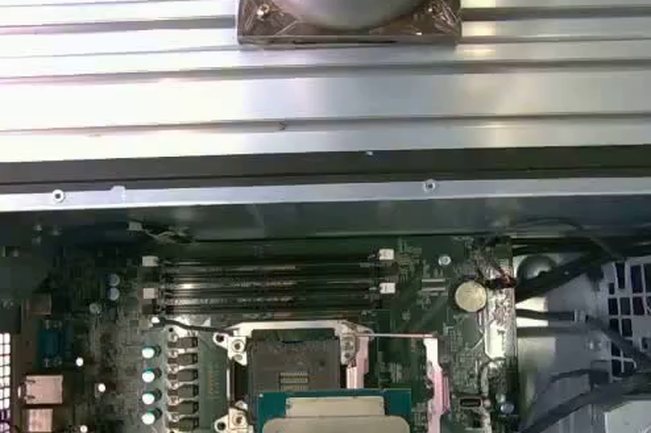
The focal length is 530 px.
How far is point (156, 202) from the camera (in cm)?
19.3
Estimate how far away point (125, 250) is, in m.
0.344
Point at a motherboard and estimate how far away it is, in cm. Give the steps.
Location: (166, 333)
Opposite edges: (24, 380), (517, 380)
Size in pixels = 517 - 24 = 493 px
True size ≈ 30.2 cm
Distance from the camera = focal length * true size / size in pixels = 530 * 30.2 / 493 = 32.5 cm
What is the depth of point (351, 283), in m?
0.336
